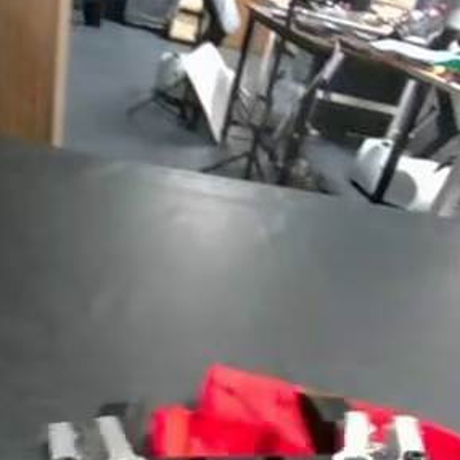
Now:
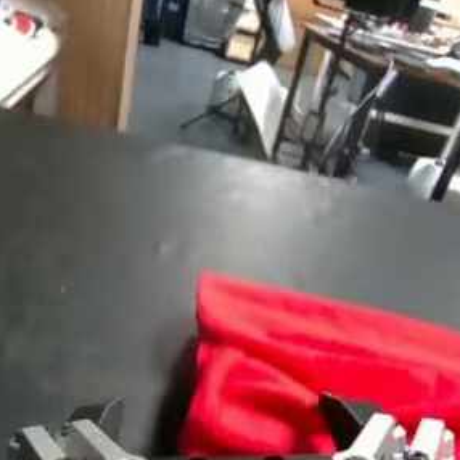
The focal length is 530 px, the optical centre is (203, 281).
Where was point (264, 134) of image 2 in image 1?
[212, 119]
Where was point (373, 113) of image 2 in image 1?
[320, 94]
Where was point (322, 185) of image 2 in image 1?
[276, 198]
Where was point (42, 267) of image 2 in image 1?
out of view
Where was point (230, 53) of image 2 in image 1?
[174, 34]
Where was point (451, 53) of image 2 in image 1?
[394, 34]
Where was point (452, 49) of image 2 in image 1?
[395, 28]
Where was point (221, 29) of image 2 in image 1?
[163, 9]
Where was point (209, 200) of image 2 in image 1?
[153, 226]
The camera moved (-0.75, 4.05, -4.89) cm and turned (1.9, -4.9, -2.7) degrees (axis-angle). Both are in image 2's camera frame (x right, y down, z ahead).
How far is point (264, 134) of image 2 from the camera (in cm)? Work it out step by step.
Match in image 1: (212, 119)
Lens distortion: small
Corrected for the turn = (212, 119) rotated by (-1.9, 4.9, 2.7) degrees = (264, 139)
Shift in y = 139 − 134 = 5 px, too small to triangulate
Estimated depth ≈ 309.5 cm
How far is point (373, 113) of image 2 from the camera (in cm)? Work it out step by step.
Match in image 1: (320, 94)
Lens distortion: small
Corrected for the turn = (320, 94) rotated by (-1.9, 4.9, 2.7) degrees = (375, 116)
Shift in y = 116 − 113 = 3 px, too small to triangulate
Estimated depth ≈ 379.8 cm
